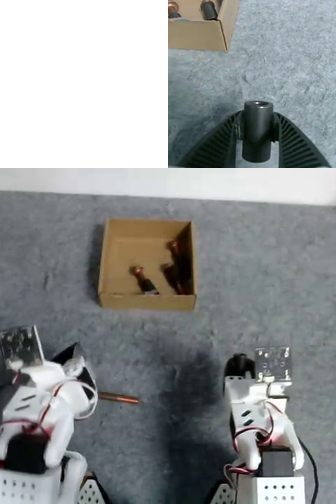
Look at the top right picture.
nearer the camera, pixel column 318, row 146 or the dark sleeve at column 257, row 132: dark sleeve at column 257, row 132
nearest pick (pixel column 314, row 111, pixel column 228, row 8): pixel column 314, row 111
camera-to-pixel column 290, row 155 distance (millimeters): 87
